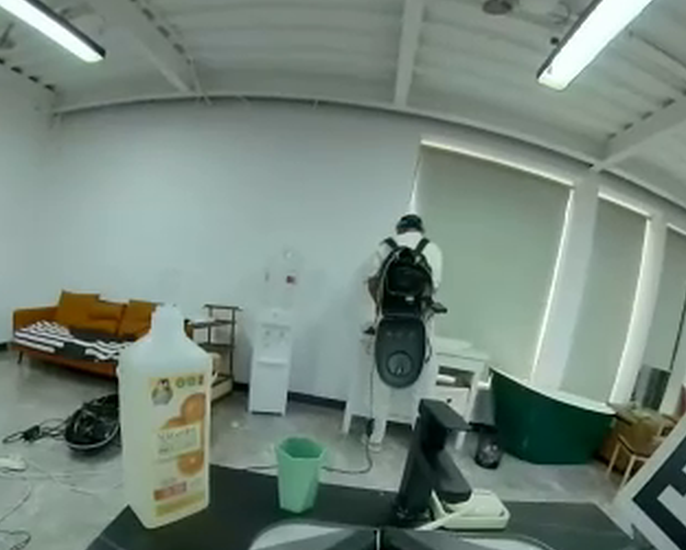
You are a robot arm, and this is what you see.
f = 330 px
Range to the point at (456, 279)? -> Its depth is about 311 cm.
What distance separates the point at (397, 172) from the point at (136, 305)? -> The distance is about 276 cm.
Determine whether the point at (621, 441) or the point at (632, 239) is closer to the camera. -> The point at (621, 441).
Tell me the distance from the viewpoint to the point at (349, 307). -> I'd estimate 304 cm.
Let me know the depth of the point at (397, 172). -> The point at (397, 172) sits about 313 cm away.
Depth reading at the point at (136, 305)? -> Around 304 cm.
depth from camera for the point at (77, 417) -> Depth: 174 cm.
Find the real distance, not the image one, between the point at (77, 417) and the point at (621, 441). -> About 404 cm.
